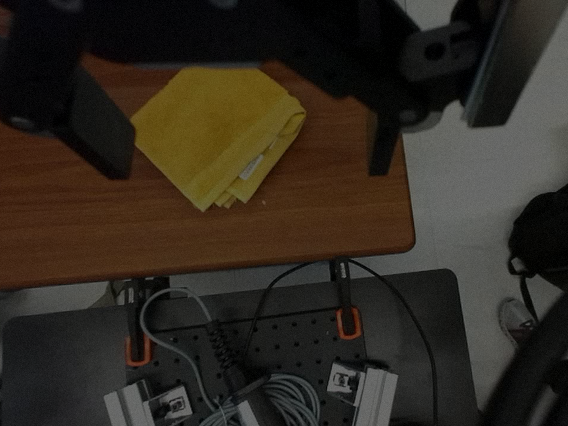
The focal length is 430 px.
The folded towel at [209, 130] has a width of 0.19 meters.
